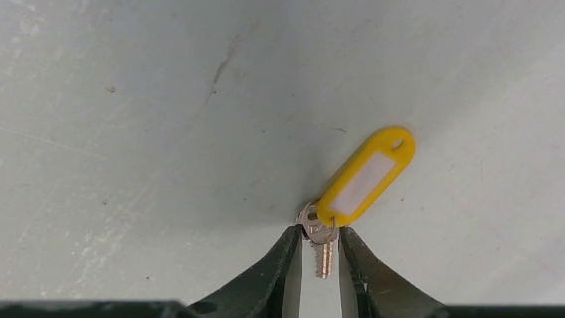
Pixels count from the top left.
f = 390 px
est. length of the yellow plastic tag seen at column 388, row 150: 47 mm.
